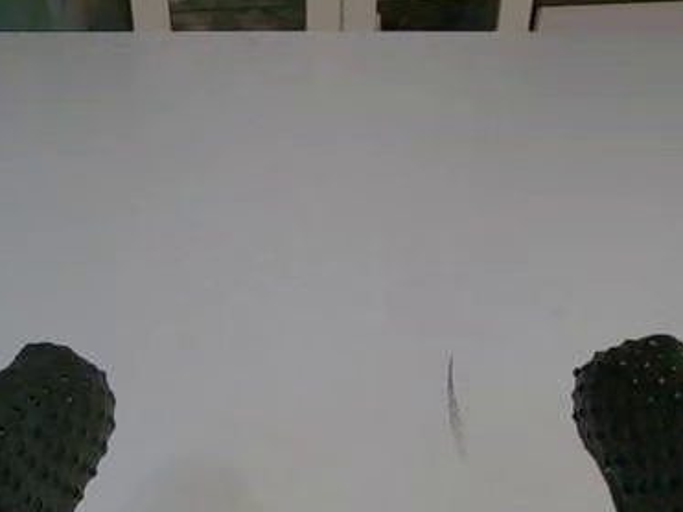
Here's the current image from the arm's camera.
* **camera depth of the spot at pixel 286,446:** 16.9 cm
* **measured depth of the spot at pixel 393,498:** 15.6 cm
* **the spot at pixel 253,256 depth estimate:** 24.7 cm
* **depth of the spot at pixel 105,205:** 28.3 cm
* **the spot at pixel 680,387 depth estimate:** 8.6 cm
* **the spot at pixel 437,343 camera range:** 20.5 cm
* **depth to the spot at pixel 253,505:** 15.4 cm
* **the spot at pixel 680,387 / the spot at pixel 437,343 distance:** 12.0 cm
